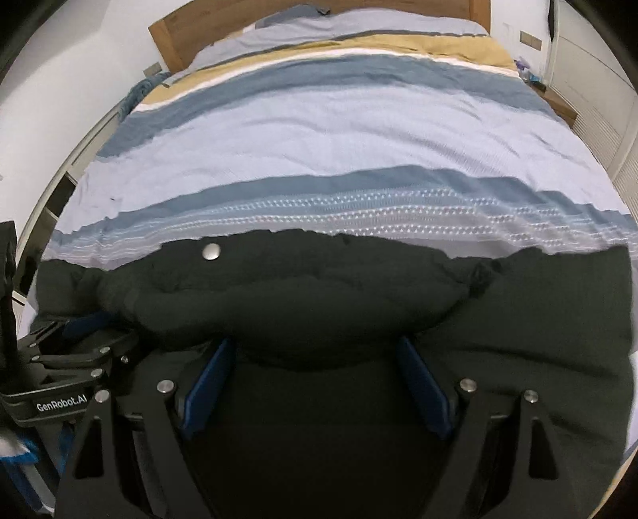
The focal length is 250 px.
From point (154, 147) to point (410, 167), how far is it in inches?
23.67

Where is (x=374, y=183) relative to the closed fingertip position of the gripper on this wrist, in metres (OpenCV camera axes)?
(0.068, -0.138, 0.142)

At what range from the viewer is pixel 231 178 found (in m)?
0.327

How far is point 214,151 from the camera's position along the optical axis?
0.376m

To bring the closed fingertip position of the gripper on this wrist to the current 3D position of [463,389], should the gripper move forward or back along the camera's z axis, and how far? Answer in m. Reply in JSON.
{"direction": "back", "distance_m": 0.061}

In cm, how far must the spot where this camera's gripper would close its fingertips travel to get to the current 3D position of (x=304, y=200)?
19.0

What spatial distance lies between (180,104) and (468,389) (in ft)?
3.195

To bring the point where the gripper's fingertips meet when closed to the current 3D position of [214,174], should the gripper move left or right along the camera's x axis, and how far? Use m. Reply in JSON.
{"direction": "left", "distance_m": 0.161}

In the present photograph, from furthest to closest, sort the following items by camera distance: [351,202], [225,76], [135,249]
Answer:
[225,76] > [135,249] > [351,202]

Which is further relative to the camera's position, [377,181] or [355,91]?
[355,91]

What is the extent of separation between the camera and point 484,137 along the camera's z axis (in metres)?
0.277

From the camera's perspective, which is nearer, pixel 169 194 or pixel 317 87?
pixel 169 194

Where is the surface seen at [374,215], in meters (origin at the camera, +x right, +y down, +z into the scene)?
(0.061, -0.056, 0.248)

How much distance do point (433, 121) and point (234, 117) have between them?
15.43 inches

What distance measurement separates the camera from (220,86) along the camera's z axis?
58.7 cm

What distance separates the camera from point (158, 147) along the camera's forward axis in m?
0.463

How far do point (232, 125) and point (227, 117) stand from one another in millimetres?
59

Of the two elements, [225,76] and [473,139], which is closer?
[473,139]

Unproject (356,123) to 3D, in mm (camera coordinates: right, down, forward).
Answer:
(65, -230, 337)

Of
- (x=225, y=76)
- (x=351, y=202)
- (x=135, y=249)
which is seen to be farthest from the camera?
(x=225, y=76)

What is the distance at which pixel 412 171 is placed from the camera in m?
0.267

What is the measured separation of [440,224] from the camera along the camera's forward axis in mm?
224

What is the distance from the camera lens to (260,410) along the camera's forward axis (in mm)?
103

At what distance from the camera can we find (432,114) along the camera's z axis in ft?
1.050

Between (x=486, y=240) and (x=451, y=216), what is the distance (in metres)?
0.046

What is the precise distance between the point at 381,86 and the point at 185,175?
16.84 inches

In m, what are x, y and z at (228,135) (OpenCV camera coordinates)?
(-0.168, -0.255, 0.395)
